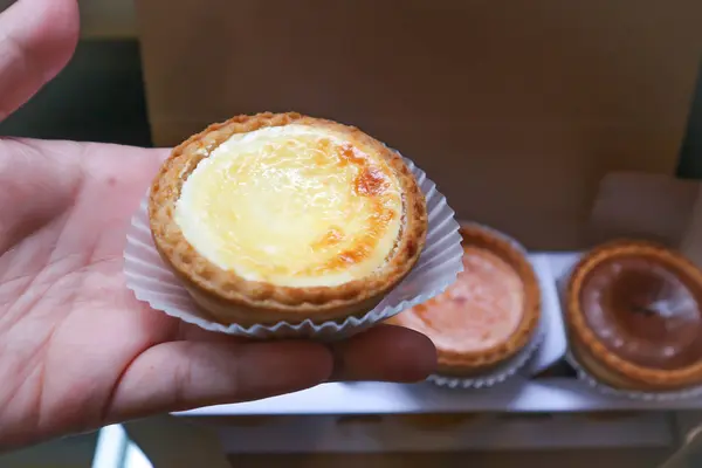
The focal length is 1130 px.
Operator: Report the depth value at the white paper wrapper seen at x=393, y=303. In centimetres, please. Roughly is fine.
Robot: approximately 30 cm
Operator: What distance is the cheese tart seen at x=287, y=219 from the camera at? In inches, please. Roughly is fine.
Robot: approximately 11 in
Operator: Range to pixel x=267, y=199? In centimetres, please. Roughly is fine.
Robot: approximately 29 cm
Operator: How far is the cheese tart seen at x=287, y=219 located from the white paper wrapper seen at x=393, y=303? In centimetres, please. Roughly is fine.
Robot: approximately 4 cm
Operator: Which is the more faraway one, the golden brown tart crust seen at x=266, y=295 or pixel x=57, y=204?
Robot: pixel x=57, y=204
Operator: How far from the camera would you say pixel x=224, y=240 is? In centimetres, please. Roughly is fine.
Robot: approximately 28 cm
